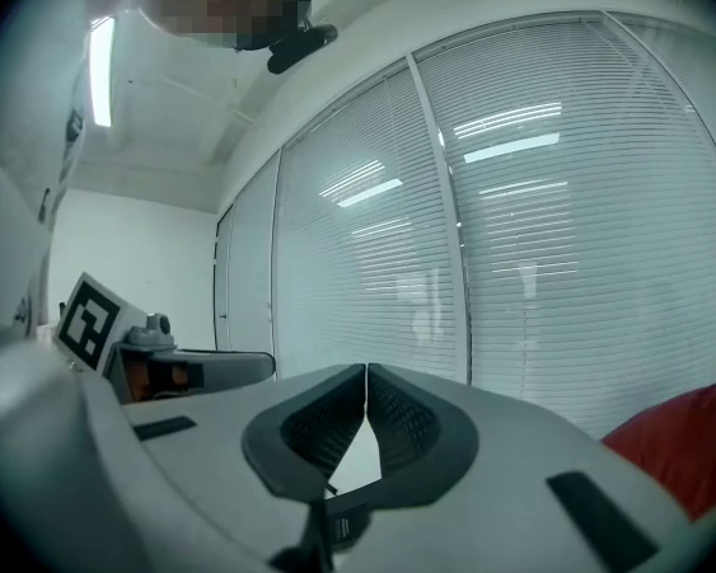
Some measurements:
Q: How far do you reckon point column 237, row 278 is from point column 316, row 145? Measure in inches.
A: 54.8 inches.
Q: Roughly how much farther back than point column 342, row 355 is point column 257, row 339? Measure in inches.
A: 21.3 inches.
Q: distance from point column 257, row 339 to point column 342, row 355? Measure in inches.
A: 34.7 inches.
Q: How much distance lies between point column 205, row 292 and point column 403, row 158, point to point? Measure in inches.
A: 122.6 inches.
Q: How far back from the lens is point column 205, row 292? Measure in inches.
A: 97.5 inches.
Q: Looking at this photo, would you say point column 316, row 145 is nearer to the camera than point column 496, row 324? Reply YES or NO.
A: NO.
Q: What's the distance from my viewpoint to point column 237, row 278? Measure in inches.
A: 67.3 inches.
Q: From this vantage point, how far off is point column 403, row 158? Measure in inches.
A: 25.0 inches.
